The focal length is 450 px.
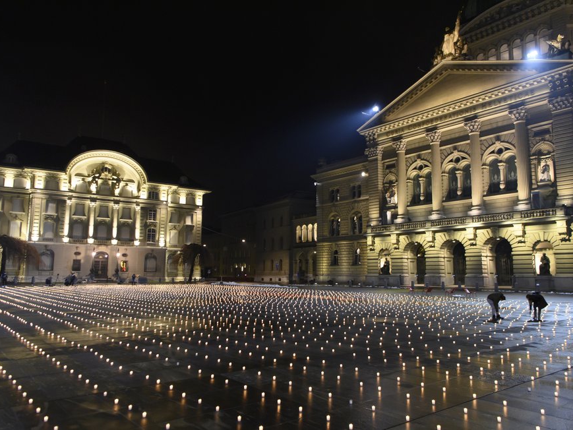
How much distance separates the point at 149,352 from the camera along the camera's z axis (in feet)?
33.9

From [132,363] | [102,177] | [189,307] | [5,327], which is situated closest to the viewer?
[132,363]

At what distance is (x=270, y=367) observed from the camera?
892 cm

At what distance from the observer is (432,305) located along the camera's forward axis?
77.5 ft

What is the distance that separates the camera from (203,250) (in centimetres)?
6629

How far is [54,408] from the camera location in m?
6.22

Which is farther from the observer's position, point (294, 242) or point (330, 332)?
point (294, 242)

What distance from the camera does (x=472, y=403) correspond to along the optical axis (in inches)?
259

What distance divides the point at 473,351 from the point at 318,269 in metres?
51.7

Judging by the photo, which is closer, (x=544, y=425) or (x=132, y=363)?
(x=544, y=425)

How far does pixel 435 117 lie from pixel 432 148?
3.14 meters

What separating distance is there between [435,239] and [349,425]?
4162cm

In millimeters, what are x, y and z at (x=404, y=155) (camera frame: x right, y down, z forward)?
(12948, -6543, 49556)

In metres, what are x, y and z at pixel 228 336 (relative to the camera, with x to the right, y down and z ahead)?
(-1.64, 3.44, 12.75)

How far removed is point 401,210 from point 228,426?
4525 cm

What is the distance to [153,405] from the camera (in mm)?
6440

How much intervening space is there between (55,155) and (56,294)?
43.3 m

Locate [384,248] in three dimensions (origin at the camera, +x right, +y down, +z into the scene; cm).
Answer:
(1083, 377, 5010)

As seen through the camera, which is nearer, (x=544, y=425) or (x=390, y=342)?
(x=544, y=425)

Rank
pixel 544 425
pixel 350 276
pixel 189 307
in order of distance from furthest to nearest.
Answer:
pixel 350 276 → pixel 189 307 → pixel 544 425

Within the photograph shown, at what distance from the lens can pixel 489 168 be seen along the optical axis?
42.7 metres

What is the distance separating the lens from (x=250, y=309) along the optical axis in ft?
69.1

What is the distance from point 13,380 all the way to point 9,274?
62.9 meters
